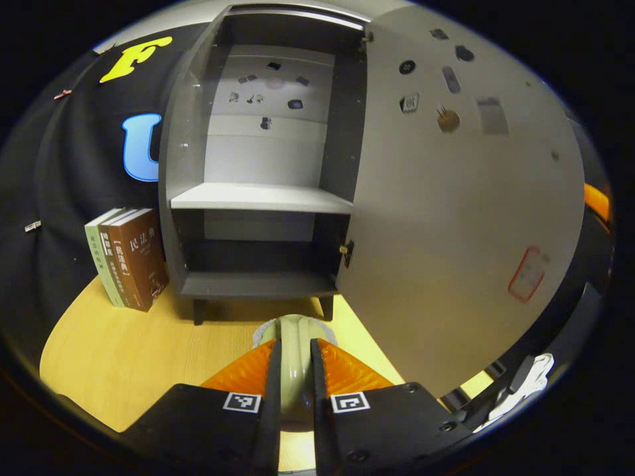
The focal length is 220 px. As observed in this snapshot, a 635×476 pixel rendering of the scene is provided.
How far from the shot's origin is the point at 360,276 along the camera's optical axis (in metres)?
0.368

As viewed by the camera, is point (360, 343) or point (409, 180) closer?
point (409, 180)

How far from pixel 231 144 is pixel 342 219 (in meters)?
0.403

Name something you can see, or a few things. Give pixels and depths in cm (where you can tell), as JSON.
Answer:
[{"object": "table", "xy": [126, 356]}, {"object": "cabinet", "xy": [260, 198], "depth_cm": 36.6}, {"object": "cup", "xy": [295, 344], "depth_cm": 12.4}]

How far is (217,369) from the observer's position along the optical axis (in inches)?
11.56

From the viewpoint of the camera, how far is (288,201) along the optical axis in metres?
0.358

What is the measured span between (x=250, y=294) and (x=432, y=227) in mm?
335

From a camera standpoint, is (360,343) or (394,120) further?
(360,343)

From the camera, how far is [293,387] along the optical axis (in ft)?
0.279

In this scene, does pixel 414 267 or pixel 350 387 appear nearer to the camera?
pixel 350 387

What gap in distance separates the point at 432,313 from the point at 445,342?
0.046m

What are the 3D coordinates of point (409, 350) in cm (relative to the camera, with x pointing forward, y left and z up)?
(23.3, -13.2, -17.2)

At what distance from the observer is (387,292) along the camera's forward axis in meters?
0.300

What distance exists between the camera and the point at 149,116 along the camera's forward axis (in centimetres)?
42.5

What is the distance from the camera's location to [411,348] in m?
0.231

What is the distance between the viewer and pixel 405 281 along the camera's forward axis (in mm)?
267

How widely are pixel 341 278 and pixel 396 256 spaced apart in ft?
0.547

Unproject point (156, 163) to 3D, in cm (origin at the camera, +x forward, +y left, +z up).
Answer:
(50.8, 52.2, 28.7)
